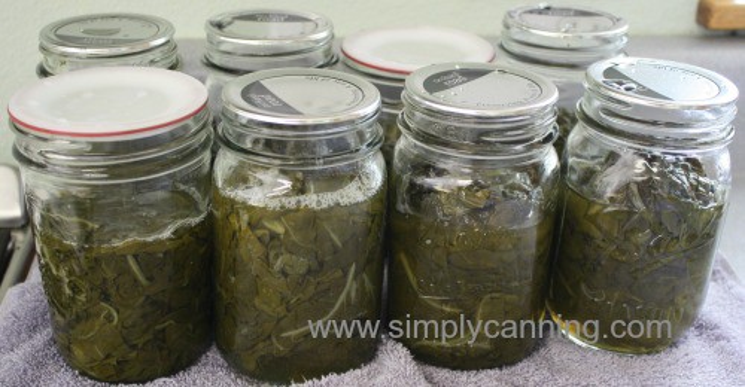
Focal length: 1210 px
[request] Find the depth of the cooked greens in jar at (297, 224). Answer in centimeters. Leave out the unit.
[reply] 52.7
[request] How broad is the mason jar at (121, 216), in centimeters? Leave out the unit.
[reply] 7.7
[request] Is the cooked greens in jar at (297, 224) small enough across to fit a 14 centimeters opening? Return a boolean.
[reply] true
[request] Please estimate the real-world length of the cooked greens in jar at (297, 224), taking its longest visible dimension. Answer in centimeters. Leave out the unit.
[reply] 13.9
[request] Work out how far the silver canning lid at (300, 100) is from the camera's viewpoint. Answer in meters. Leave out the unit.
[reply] 0.533
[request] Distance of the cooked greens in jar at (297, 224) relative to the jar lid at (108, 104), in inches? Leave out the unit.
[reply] 3.9
